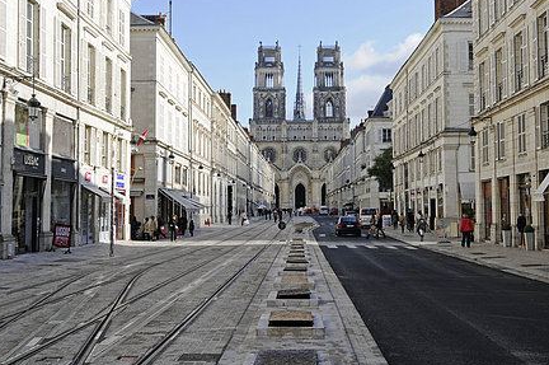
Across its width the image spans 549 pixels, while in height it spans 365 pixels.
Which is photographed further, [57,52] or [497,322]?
[57,52]

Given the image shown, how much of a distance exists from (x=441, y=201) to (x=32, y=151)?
1102 inches

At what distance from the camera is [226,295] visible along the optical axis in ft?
45.2

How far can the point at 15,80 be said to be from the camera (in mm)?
23474

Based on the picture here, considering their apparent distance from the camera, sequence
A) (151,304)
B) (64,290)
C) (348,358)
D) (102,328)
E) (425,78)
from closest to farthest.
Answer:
(348,358) < (102,328) < (151,304) < (64,290) < (425,78)

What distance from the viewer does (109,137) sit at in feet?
119

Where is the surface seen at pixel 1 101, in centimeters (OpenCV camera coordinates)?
(-902, -270, 2257)

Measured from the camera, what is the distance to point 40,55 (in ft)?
85.9

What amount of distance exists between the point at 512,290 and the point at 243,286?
6.02 m

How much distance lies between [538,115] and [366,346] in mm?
21883

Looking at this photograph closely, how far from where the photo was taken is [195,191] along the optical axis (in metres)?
57.7

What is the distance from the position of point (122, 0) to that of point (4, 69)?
17.6 metres

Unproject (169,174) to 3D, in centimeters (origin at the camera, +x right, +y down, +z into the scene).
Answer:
(-730, -55, 4717)

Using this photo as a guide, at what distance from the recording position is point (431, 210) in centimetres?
4792

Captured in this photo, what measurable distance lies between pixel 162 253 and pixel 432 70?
27082 mm

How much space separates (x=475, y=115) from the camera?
3620cm

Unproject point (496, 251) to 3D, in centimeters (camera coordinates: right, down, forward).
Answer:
(925, 287, 2764)

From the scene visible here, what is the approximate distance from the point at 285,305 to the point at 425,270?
9.64 m

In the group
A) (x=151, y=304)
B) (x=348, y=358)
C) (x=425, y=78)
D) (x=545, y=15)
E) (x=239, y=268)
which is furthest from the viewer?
(x=425, y=78)

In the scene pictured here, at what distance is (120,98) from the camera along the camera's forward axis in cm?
3827

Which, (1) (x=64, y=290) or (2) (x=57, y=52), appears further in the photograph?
(2) (x=57, y=52)

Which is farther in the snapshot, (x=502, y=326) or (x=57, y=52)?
(x=57, y=52)

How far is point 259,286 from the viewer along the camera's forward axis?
15.3m
